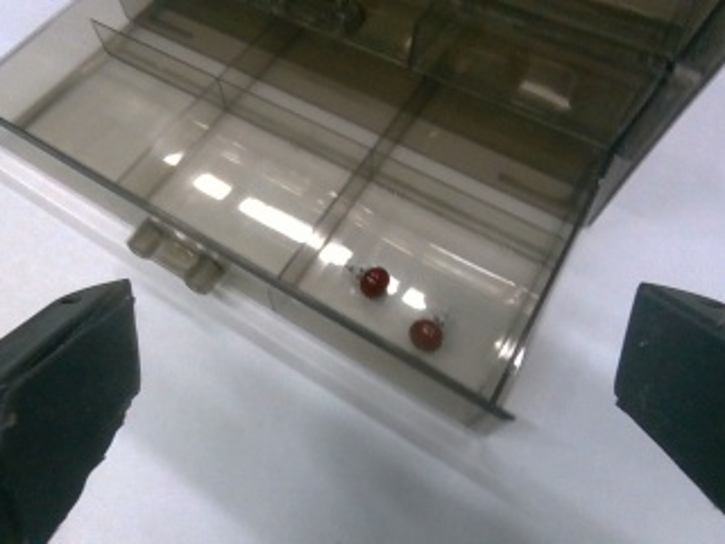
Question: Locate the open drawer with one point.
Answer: <220, 171>

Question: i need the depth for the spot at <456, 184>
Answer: ~19.9 centimetres

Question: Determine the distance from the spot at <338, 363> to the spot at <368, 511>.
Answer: ~4.5 centimetres

